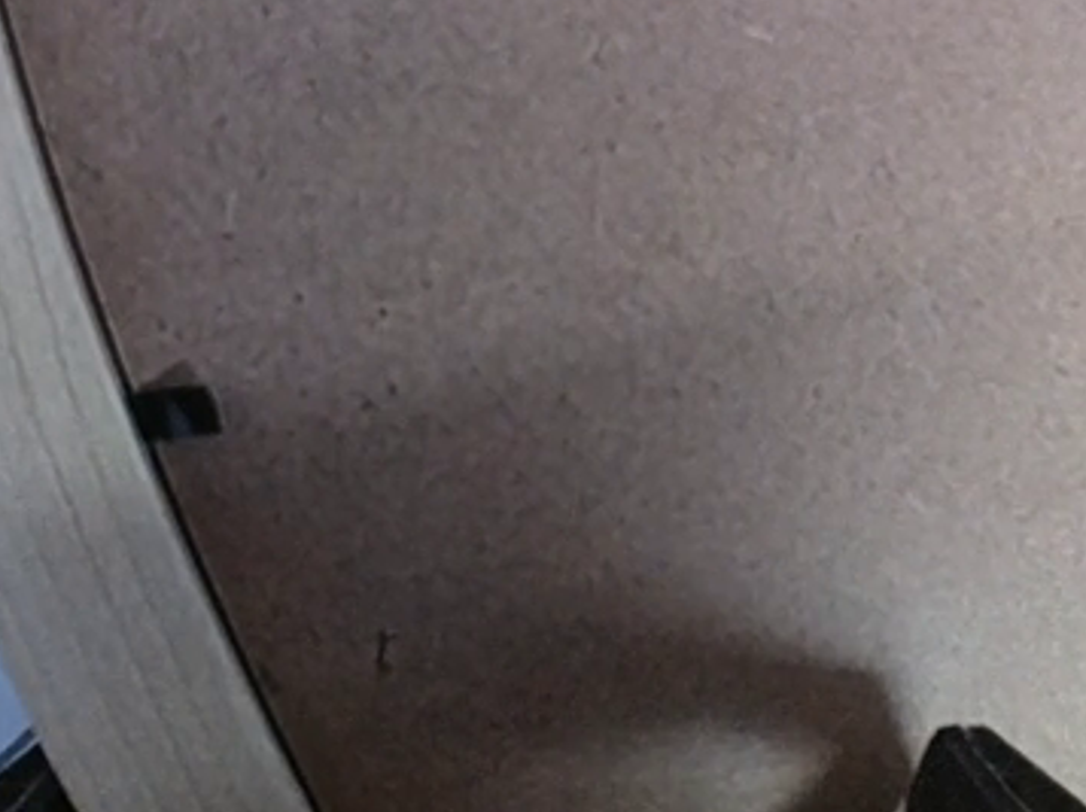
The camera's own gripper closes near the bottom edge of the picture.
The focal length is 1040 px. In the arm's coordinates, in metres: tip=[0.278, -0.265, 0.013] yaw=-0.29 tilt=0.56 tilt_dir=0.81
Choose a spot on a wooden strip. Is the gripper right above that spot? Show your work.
Wooden strip: pixel (89, 591)
Going straight down, the gripper lands at: (516, 790)
Offset right in the picture ≈ -0.038 m
Offset up in the picture ≈ 0.026 m
Picture right, in the arm's axes = (cos(yaw), sin(yaw)) = (cos(-0.29), sin(-0.29)) = (0.958, -0.286)
Picture up, in the arm's axes = (-sin(yaw), cos(yaw)) = (0.286, 0.958)
Move = offset right × picture right + offset up × picture up = -0.038 × (0.958, -0.286) + 0.026 × (0.286, 0.958) = (-0.029, 0.036) m
Target = tip + move = (0.278, -0.265) + (-0.029, 0.036) = (0.249, -0.229) m
Distance to move = √((-0.029)² + 0.036²) = 0.046 m
Lined up (within 0.02 m)? 0.046 ≥ 0.02, so no
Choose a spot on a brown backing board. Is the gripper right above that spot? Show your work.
Brown backing board: pixel (780, 95)
Going straight down, the gripper lands at: (516, 790)
Offset right in the picture ≈ 0.027 m
Offset up in the picture ≈ 0.070 m
Picture right, in the arm's axes = (cos(yaw), sin(yaw)) = (cos(-0.29), sin(-0.29)) = (0.958, -0.286)
Picture up, in the arm's axes = (-sin(yaw), cos(yaw)) = (0.286, 0.958)
Move = offset right × picture right + offset up × picture up = 0.027 × (0.958, -0.286) + 0.070 × (0.286, 0.958) = (0.046, 0.059) m
Target = tip + move = (0.278, -0.265) + (0.046, 0.059) = (0.324, -0.206) m
Distance to move = √(0.046² + 0.059²) = 0.075 m
Lined up (within 0.02 m)? 0.075 ≥ 0.02, so no
